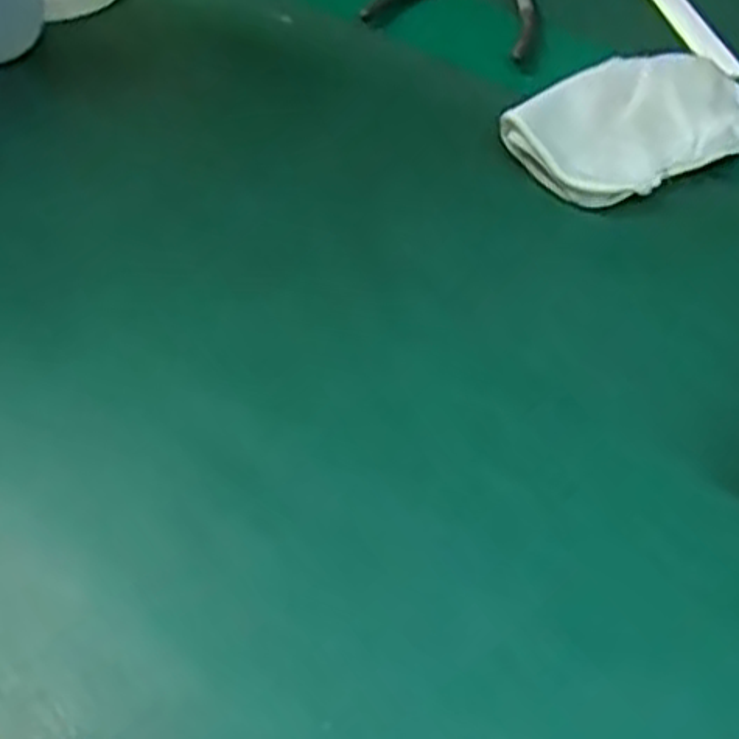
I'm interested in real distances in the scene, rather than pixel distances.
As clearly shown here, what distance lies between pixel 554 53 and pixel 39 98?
0.311m

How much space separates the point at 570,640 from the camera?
36.8 cm

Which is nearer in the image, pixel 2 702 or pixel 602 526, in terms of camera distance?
pixel 2 702

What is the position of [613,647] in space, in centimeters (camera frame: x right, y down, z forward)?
(9.2, 10.5, 36.6)

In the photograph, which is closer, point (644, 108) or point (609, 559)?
point (609, 559)

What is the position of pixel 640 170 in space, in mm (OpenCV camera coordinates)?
(144, -106, 523)

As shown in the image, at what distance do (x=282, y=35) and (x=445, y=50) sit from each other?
3.98 inches

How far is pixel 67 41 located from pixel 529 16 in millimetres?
286

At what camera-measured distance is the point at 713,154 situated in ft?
1.707

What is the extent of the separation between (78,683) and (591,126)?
1.244 ft

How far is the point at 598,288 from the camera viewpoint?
48.1 centimetres

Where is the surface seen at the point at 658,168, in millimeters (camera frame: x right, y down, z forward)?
(153, -106, 520)

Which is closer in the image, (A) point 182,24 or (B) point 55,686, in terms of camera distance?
(B) point 55,686

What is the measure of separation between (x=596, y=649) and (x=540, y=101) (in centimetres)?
30.7

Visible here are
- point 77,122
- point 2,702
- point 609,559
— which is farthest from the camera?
point 77,122

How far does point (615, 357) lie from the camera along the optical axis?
45.2 centimetres

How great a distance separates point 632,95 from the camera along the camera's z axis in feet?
1.776

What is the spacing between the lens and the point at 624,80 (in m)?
0.550

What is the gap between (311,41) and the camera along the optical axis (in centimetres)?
61.4

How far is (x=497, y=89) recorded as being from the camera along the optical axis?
1.922ft

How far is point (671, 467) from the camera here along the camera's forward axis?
1.354ft

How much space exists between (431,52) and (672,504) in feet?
1.095

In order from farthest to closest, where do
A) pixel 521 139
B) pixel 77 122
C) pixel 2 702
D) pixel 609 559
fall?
pixel 77 122
pixel 521 139
pixel 609 559
pixel 2 702
